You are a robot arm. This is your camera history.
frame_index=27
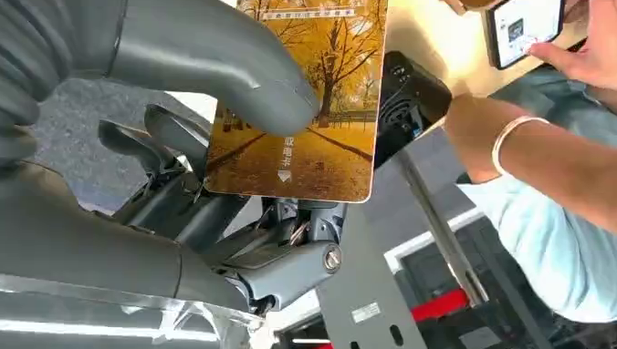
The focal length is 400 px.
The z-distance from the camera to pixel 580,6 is 444 millimeters.
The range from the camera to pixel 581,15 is 460 millimeters.
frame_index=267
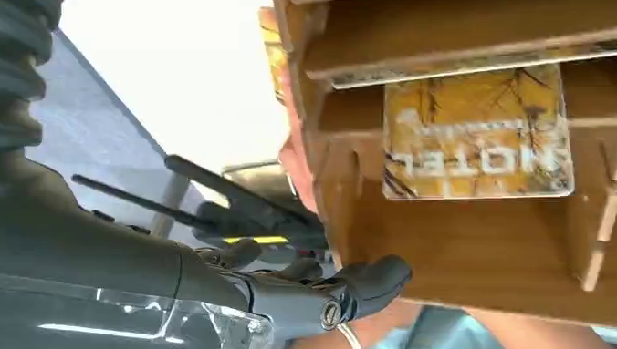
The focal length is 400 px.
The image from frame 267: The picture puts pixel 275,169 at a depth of 380 millimeters.
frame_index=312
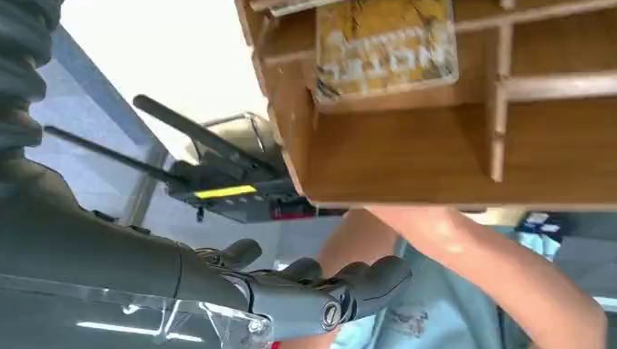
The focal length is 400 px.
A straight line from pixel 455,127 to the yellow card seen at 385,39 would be 86 millimeters long.
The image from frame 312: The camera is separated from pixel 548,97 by 214 millimeters.
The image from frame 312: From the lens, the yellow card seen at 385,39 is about 157 millimeters away.
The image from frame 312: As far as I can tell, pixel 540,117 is 210 millimeters from the camera.
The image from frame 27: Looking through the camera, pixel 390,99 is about 373 millimeters away.
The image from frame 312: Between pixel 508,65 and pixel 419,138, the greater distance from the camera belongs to pixel 419,138.
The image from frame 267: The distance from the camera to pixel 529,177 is 117 millimeters.
